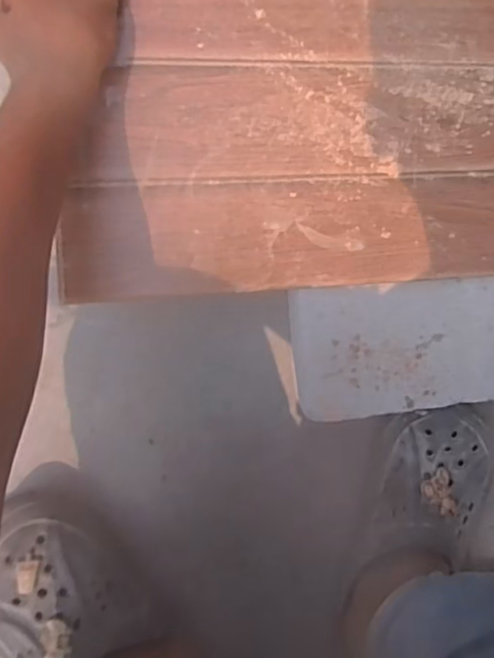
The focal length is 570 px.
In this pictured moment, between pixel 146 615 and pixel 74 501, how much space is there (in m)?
0.10

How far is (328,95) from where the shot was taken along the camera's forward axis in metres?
0.40

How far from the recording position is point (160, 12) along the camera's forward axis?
0.38 metres

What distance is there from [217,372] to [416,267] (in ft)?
0.64

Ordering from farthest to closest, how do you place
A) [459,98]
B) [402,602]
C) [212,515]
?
[212,515]
[402,602]
[459,98]

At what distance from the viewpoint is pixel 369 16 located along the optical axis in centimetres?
38.2

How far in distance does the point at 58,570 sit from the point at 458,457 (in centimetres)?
32.3

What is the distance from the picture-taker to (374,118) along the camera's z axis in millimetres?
399

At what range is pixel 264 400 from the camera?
0.53 m

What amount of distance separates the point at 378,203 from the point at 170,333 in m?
0.20

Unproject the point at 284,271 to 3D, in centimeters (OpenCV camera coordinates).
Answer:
(3.0, -4.5, 41.9)

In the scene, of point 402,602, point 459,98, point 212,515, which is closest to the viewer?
point 459,98

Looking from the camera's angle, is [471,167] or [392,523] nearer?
[471,167]

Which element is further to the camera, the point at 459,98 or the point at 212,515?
the point at 212,515

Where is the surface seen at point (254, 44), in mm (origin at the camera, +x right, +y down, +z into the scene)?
(6, -207, 388)

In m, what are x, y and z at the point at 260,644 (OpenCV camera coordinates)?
(0.020, 0.262, 0.551)

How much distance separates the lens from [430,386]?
45.2cm

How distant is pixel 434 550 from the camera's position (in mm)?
497

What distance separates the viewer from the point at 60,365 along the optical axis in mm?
505

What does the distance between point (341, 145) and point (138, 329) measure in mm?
225

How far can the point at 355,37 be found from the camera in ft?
1.27

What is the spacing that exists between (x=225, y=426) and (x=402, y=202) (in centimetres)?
25.0
